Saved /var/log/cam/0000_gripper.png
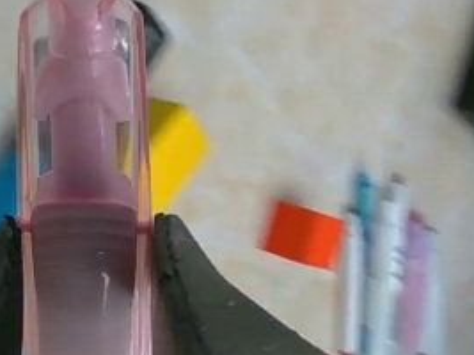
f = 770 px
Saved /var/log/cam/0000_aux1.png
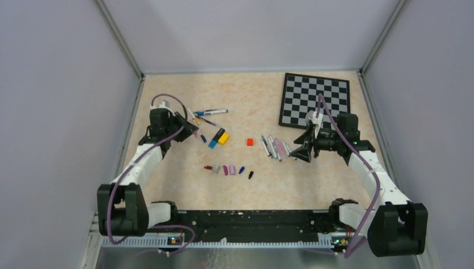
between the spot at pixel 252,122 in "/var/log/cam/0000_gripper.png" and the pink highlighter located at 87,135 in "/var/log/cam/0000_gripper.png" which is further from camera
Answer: the spot at pixel 252,122 in "/var/log/cam/0000_gripper.png"
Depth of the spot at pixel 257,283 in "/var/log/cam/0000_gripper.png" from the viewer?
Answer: 38.1 cm
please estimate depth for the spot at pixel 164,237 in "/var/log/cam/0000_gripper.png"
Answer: 13.3 cm
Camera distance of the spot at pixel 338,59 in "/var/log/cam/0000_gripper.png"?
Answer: 39.6 cm
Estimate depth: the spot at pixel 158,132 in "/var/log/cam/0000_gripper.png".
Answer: 27.8 cm
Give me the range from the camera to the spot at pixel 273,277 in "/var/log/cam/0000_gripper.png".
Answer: 39.0 cm
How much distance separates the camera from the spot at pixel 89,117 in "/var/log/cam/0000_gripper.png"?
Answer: 12.6 cm
